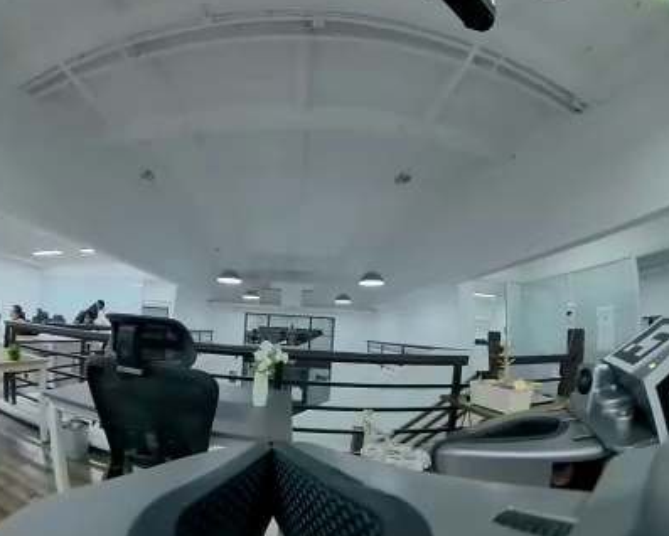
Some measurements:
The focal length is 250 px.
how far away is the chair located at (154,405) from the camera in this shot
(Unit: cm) Somewhere near 57.7 cm.
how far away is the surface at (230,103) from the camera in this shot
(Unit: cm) Somewhere near 241.2 cm.
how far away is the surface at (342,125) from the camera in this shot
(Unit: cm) Somewhere near 282.2 cm.
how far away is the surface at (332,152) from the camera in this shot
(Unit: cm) Somewhere near 316.9 cm.
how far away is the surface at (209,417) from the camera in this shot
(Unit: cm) Somewhere near 60.4 cm.
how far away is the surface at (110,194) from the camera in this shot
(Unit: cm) Somewhere near 258.7 cm.
